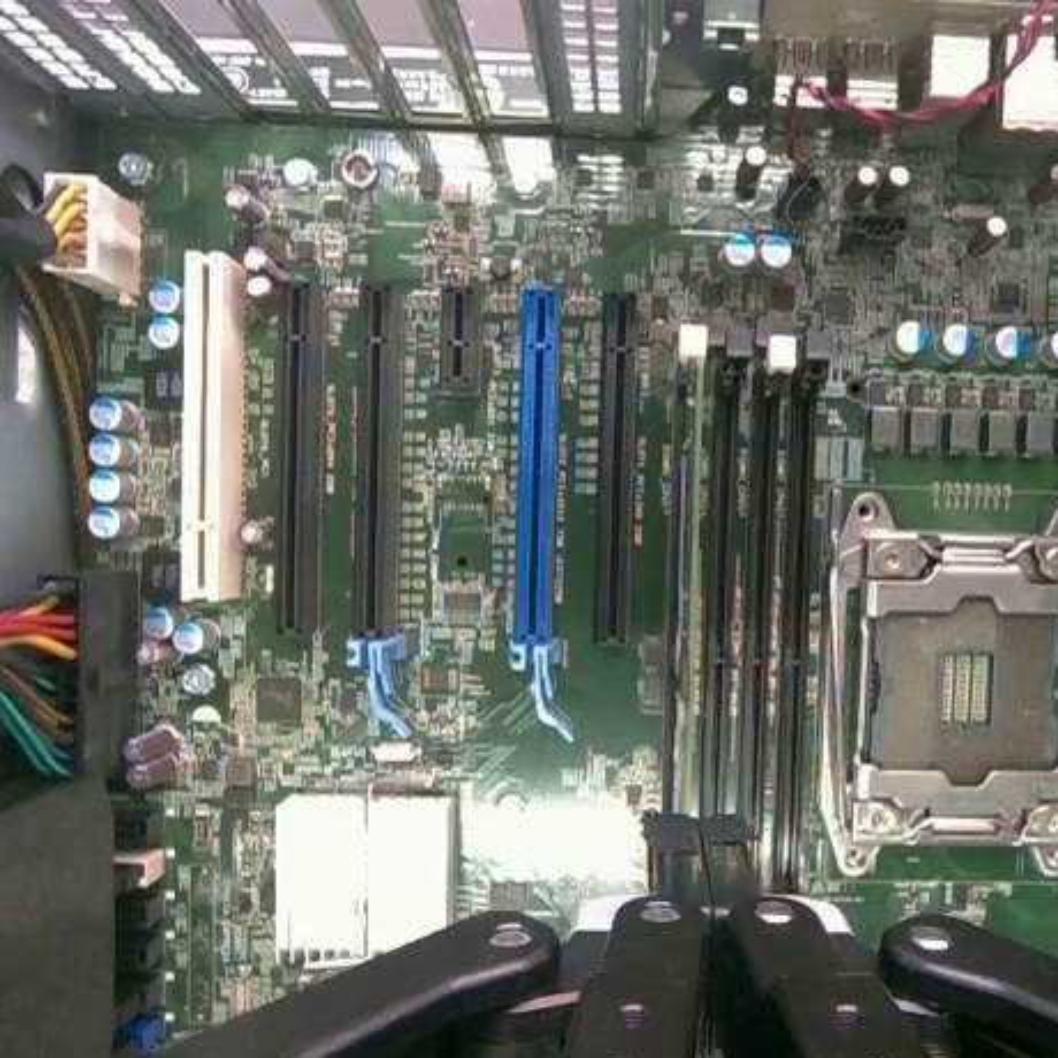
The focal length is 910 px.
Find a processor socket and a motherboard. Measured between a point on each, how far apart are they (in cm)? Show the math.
Processor socket: pixel (967, 730), depth ~ 24.4 cm
Motherboard: pixel (695, 472), depth ~ 23.9 cm
Difference across the image ~ 10.1 cm
Depth difference = 24.4 - 23.9 = 0.5 cm
Total distance = sqrt(difference across the image**2 + depth difference**2) = sqrt(10.1**2 + 0.5**2) = 10.1 cm
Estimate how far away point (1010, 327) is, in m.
0.236
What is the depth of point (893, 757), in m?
0.243
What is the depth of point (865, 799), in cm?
24.1
